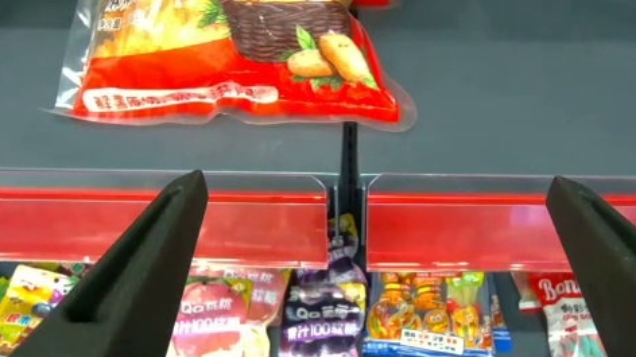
Q: Answer this for the image: point (119, 135) closer to the camera than point (96, 310)?
A: no
Q: Can you tell how far point (461, 22) is from the camera?
A: 27.5 cm
Q: Tell me the distance between point (289, 123) and point (53, 252).
A: 12.5 cm
Q: Work out whether point (489, 317) or point (573, 240) is the more distant one.
A: point (489, 317)
Q: From the camera, how far is point (53, 252)?
A: 21.2 cm
Q: Estimate the camera's range to point (289, 123).
A: 21.5 cm
